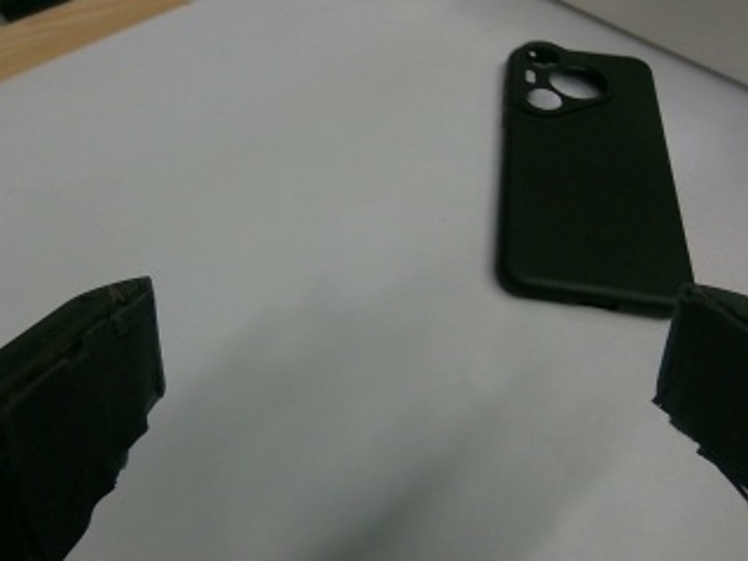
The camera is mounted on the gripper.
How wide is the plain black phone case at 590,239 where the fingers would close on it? about 7.7 centimetres
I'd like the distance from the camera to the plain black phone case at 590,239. about 21.2 centimetres
